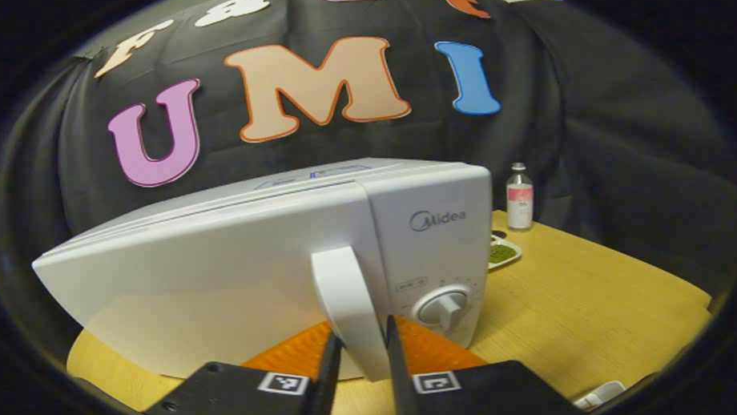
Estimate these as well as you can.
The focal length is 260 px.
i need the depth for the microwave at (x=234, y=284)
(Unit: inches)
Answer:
4.5 in
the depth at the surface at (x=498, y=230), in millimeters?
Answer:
505 mm
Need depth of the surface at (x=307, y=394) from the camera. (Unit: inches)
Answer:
2.2 in
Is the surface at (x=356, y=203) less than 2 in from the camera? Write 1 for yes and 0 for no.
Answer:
0
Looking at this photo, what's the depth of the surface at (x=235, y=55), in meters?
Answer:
0.406 m
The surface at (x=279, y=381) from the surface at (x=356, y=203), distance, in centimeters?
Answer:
8.9 cm
